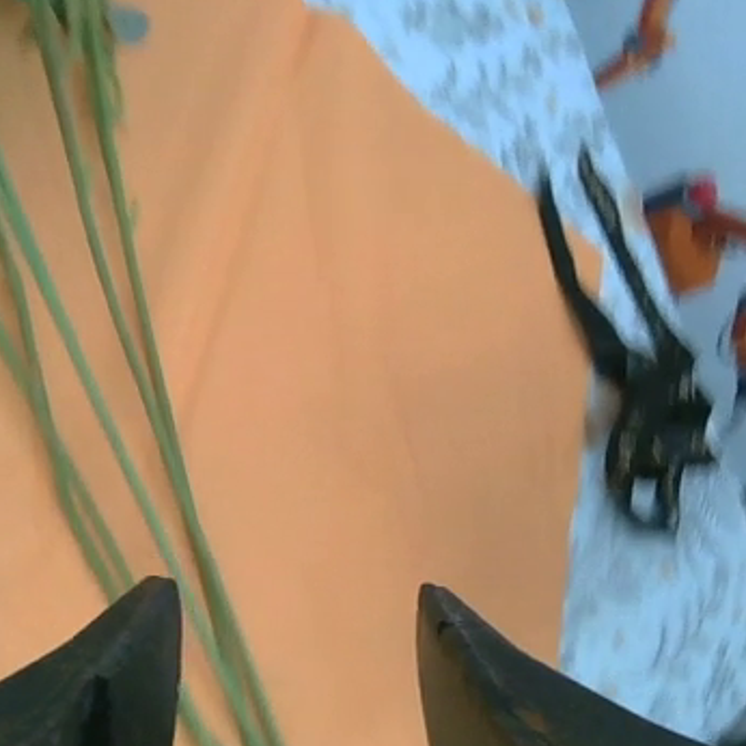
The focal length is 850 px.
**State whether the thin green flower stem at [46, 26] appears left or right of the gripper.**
left

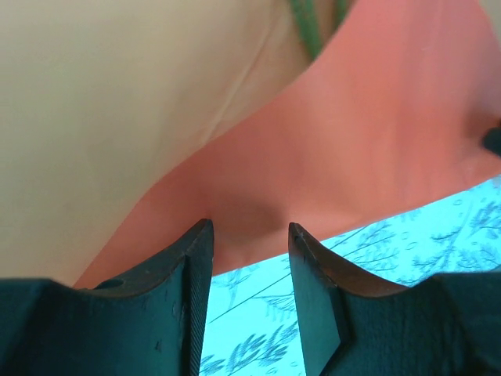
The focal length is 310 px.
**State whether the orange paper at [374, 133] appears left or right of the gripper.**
right

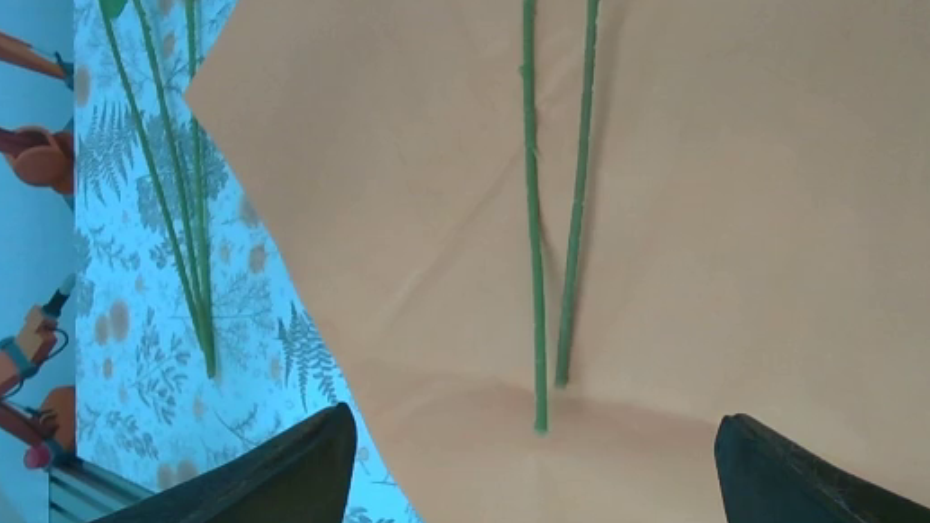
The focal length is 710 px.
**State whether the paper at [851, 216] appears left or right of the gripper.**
right

